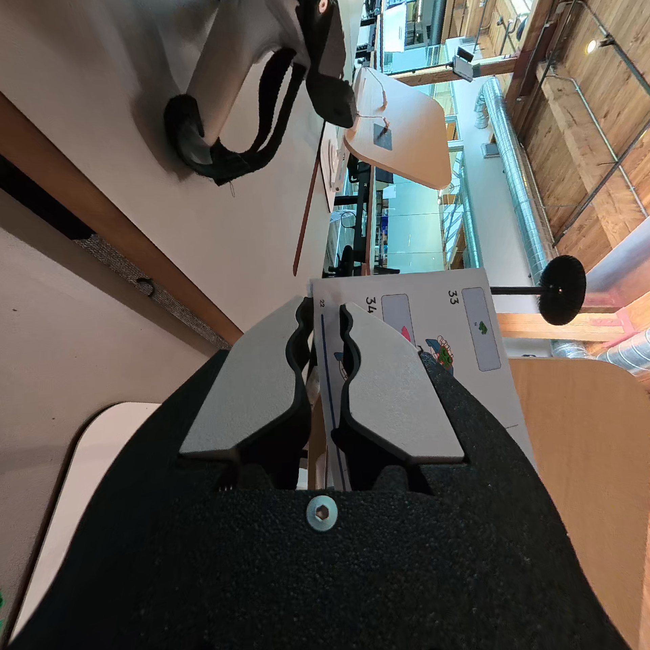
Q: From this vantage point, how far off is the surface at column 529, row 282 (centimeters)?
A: About 387.2 centimeters.
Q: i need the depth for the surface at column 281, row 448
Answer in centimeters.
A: About 6.9 centimeters.
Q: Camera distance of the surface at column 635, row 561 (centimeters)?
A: About 18.7 centimeters.
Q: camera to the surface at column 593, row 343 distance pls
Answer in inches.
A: About 104.0 inches.
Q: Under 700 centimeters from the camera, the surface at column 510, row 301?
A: Yes.
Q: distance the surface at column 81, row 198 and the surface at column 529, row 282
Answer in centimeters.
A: About 483.7 centimeters.
